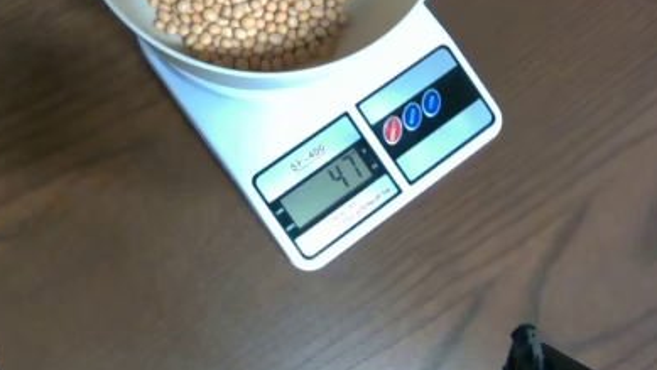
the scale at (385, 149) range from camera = 32 cm
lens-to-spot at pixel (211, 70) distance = 22 cm
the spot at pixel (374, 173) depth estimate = 31 cm
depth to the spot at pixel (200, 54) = 27 cm
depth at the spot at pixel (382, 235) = 33 cm
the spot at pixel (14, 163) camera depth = 29 cm
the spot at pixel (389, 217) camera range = 33 cm
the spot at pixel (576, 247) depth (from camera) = 35 cm
